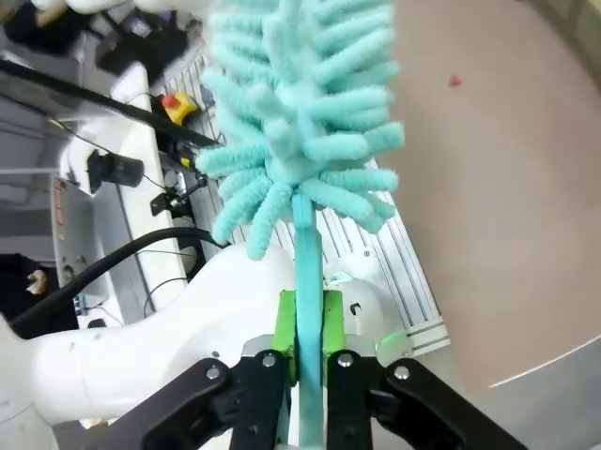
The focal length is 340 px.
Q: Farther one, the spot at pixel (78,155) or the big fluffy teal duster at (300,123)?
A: spot at pixel (78,155)
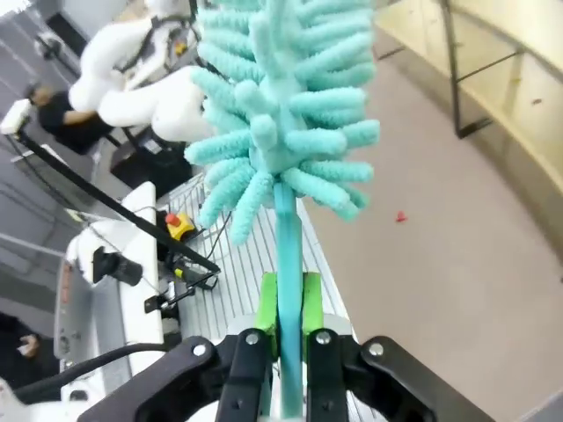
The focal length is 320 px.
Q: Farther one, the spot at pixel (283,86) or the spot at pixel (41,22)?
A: spot at pixel (41,22)
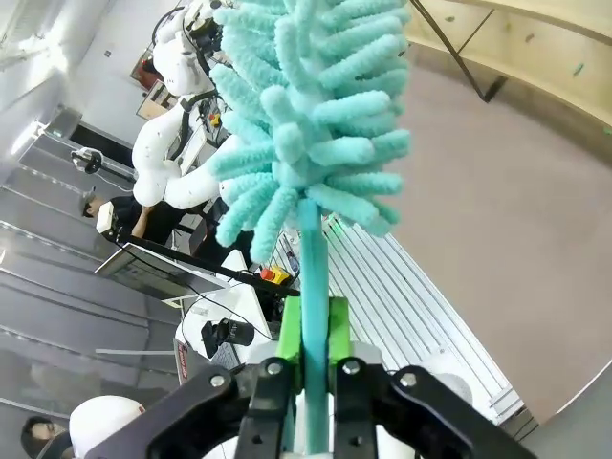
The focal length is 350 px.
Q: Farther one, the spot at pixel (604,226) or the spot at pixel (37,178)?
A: spot at pixel (37,178)
